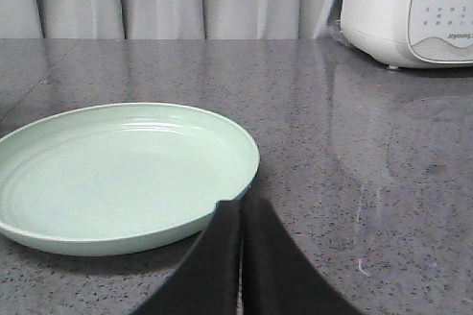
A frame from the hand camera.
From the jaws, how far left or right is the white plate? [mm]
left 89 millimetres
What's the approach distance from the fingertips to the white plate? [mm]
211 millimetres
